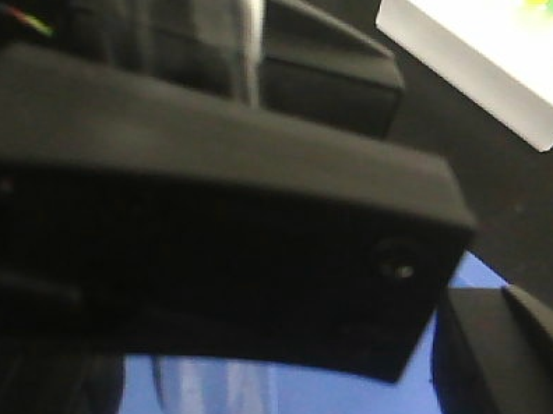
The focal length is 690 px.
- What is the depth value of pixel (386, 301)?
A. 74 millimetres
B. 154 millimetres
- A. 74 millimetres
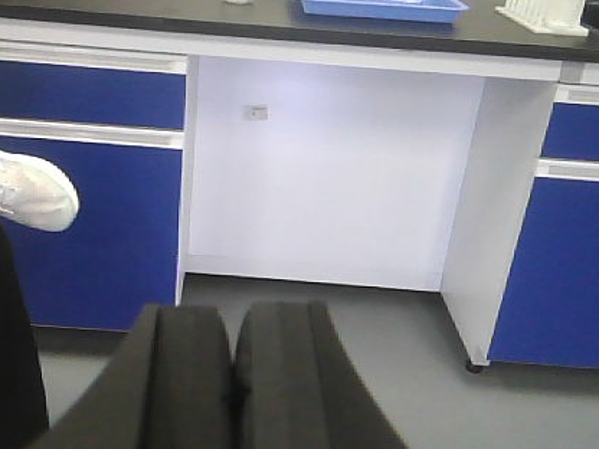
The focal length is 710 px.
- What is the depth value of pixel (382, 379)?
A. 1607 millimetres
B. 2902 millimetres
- A. 1607 millimetres
